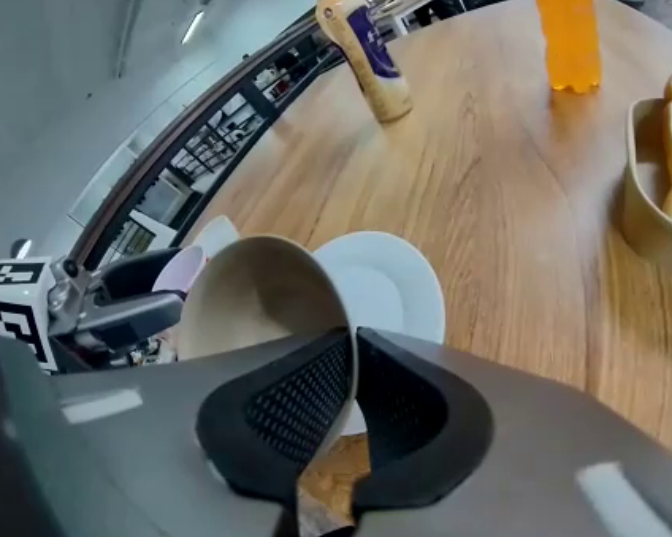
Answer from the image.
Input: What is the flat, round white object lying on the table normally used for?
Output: It is normally used for serving or holding food.
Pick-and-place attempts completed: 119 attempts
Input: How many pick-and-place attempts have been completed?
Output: 119 attempts
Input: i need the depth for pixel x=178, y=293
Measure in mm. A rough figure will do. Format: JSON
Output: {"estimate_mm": 191}
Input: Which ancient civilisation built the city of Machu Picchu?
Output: The Inca civilisation
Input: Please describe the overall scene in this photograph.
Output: A gripper with dark, textured fingertips holds the rim of a beige vessel above a wooden table. A white plate, a tan bottle with a purple label, a bottle of orange liquid and a beige container are also on the table. Part of a second robotic device is visible at the left, with a large indoor space in the background.
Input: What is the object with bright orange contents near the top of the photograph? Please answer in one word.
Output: Bottle
